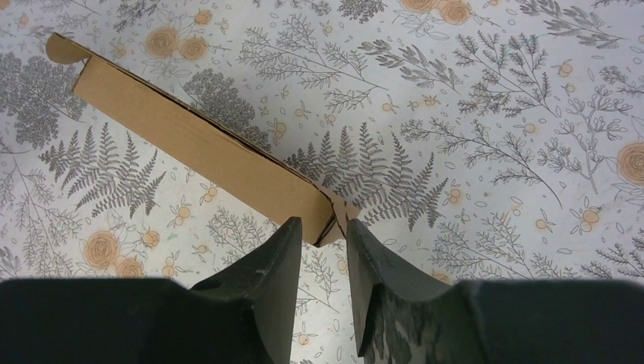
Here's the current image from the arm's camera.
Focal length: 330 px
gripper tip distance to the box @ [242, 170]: 0.069 m
